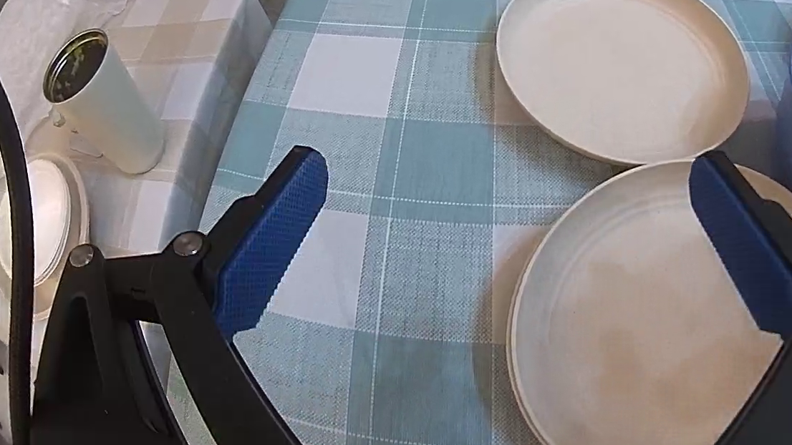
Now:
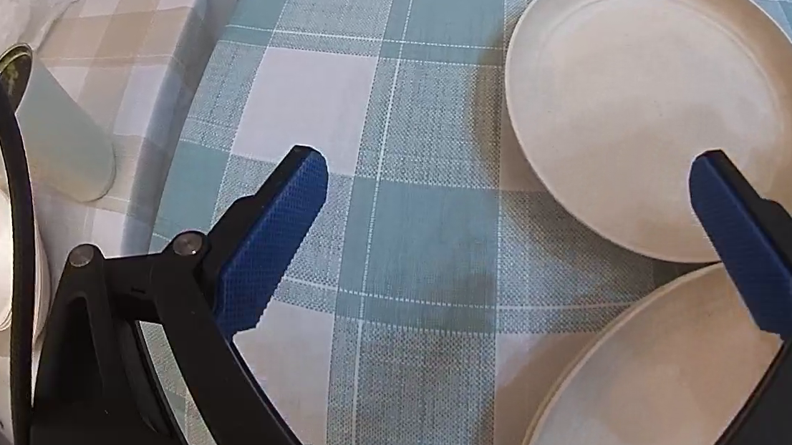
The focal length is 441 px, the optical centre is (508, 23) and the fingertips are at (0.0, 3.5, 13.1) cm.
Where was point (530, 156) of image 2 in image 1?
[517, 99]
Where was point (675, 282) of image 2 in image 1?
[624, 174]
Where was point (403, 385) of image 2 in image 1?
[421, 267]
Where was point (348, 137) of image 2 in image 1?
[381, 92]
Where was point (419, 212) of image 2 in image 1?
[435, 141]
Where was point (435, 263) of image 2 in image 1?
[447, 175]
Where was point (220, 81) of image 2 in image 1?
[277, 58]
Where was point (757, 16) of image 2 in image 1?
[698, 7]
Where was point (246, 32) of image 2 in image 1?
[296, 24]
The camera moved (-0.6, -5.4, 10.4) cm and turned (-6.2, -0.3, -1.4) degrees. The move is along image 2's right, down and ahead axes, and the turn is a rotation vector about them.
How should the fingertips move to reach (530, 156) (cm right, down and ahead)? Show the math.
Same point in image 1: (517, 99)
Lens distortion: small
Corrected for the turn = (517, 99) rotated by (6.2, 0.3, 1.4) degrees = (518, 51)
Shift in y = 51 - 156 = -105 px
Pixels from centre = 51 - 23 = 28 px
Depth = (focal length · move down - pixels from centre · move ahead) / shift = (441 · (-5.4) - 28 · 10.4) / (-105) = (-2381.4 - 291.2) / (-105) = -2672.6 / (-105) = 25.5 cm
Right of the camera ≈ 1.3 cm
Down from the camera ≈ 7.9 cm
Offset = (right, down, depth) - fingertips = (1.3, 7.9, 25.5) - (0.0, 3.5, 13.1) = (1.3, 4.4, 12.4) cm
Between the fingers? no
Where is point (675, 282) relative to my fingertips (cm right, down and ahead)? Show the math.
Same point in image 1: (624, 174)
Lens distortion: too large to triangulate
Estimated depth ≈ 18.2 cm
Right of the camera ≈ 8.4 cm
Down from the camera ≈ 13.1 cm
Offset = (right, down, depth) - fingertips = (8.4, 13.1, 18.2) - (0.0, 3.5, 13.1) = (8.4, 9.6, 5.1) cm
Between the fingers? no
